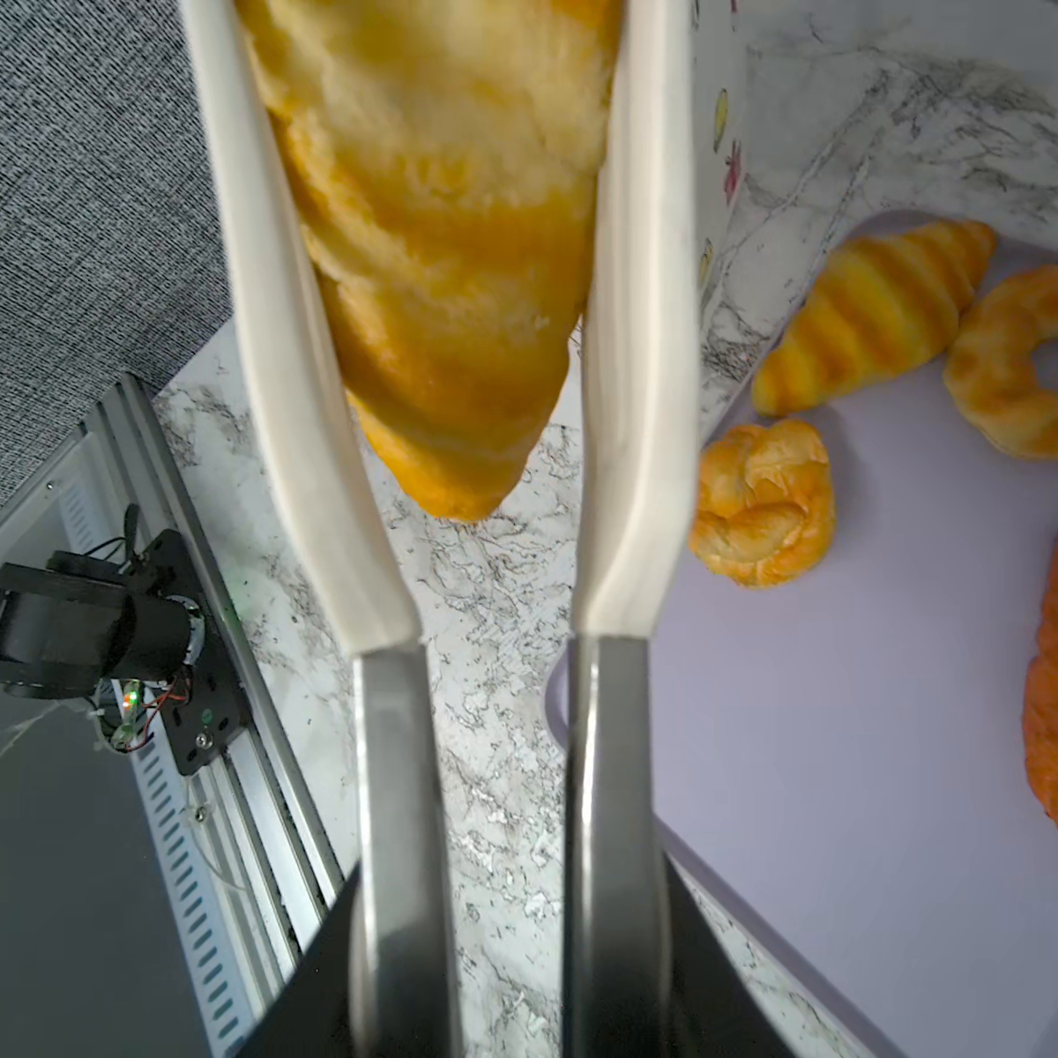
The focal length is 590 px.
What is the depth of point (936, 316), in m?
0.317
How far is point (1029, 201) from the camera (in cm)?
35.4
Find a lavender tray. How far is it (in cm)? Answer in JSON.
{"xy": [847, 809], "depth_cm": 30.0}
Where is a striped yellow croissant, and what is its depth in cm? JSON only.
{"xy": [876, 321], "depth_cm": 32.4}
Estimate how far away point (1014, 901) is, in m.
0.267
